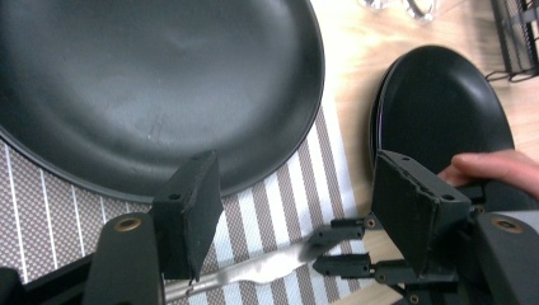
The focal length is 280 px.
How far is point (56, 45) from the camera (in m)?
0.154
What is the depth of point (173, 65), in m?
0.183
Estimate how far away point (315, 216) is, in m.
0.225
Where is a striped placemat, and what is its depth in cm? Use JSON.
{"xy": [55, 215], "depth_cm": 15.2}
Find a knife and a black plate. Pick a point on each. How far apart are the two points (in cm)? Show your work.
Knife: pixel (273, 264), depth: about 20.0 cm
Black plate: pixel (145, 83), depth: about 17.3 cm
Offset in the image plane: about 15.0 cm
Depth offset = 20.0 - 17.3 = 2.7 cm
Total distance = sqrt(offset in the image plane^2 + depth offset^2) = sqrt(15.0^2 + 2.7^2) = 15.2 cm
